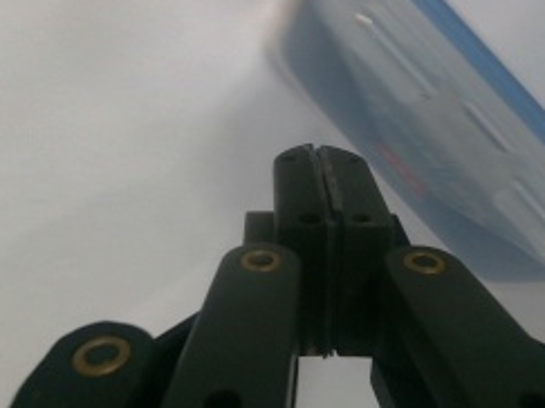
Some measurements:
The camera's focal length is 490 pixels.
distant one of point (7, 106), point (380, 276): Point (7, 106).
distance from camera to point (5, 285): 0.124 metres.
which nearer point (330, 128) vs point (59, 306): Point (59, 306).
